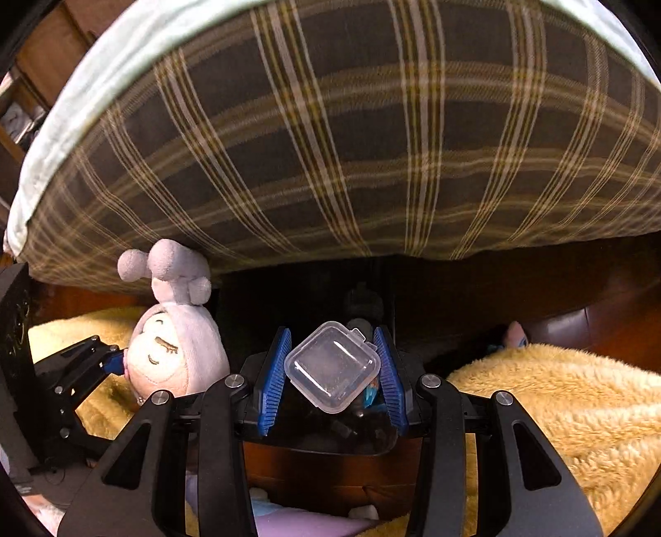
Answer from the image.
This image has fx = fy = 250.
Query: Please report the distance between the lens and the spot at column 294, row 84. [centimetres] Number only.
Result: 6.4
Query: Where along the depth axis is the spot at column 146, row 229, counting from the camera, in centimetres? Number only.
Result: 12.9
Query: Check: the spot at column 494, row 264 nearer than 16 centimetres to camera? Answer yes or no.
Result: no
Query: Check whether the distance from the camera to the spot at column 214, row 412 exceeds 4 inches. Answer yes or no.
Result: no
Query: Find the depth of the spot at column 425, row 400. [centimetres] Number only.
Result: 7.0
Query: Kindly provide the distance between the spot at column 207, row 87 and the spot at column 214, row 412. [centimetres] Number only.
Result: 10.4
